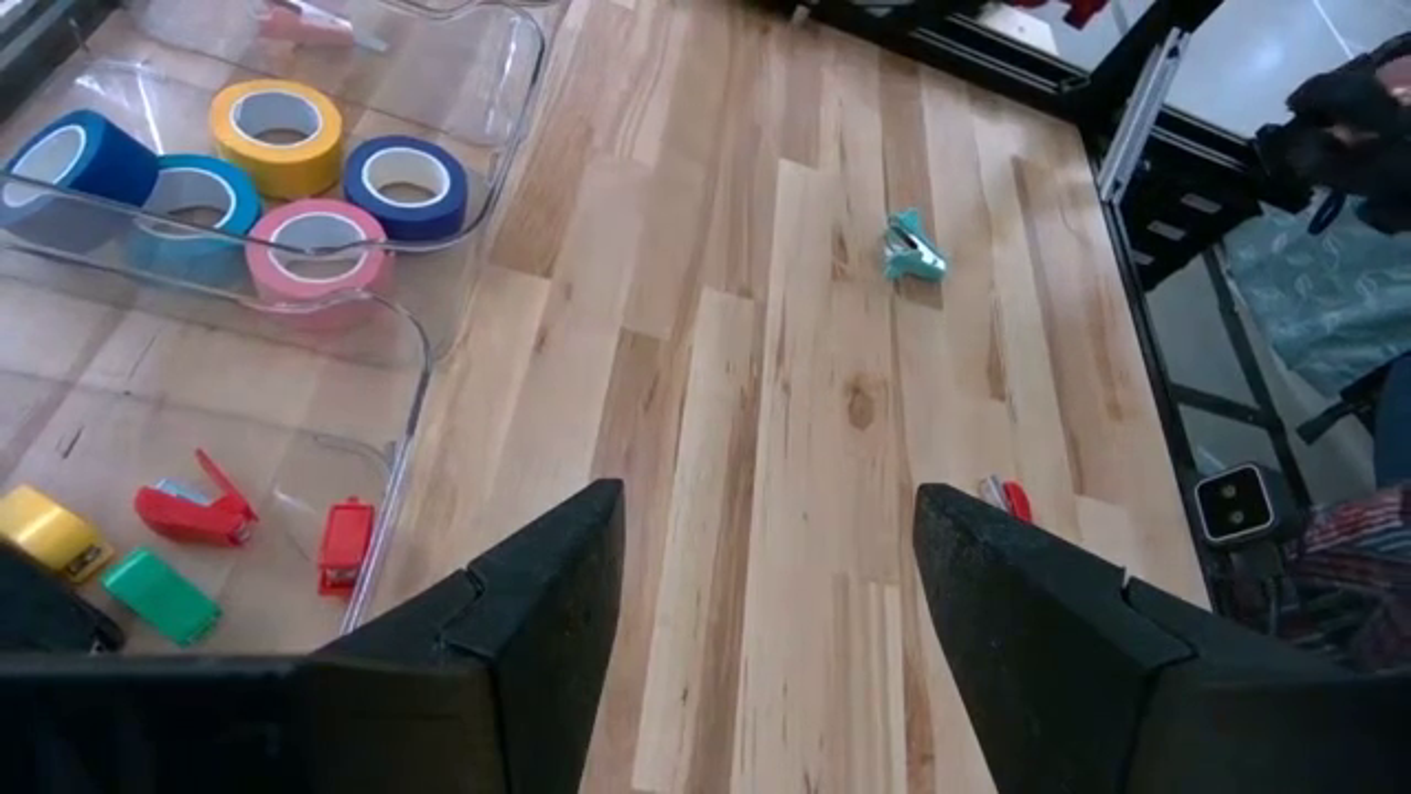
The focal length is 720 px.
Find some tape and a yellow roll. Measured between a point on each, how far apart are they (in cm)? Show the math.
Tape: pixel (393, 162), depth ≈ 38.5 cm
Yellow roll: pixel (256, 106), depth ≈ 37.4 cm
Gap across the image ≈ 7.3 cm
Depth gap = 38.5 - 37.4 = 1.1 cm
Distance = √(gap across the image² + depth gap²) = √(7.3² + 1.1²) = 7.4 cm
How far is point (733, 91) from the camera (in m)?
0.563
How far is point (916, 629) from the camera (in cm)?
38.3
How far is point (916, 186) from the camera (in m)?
0.582
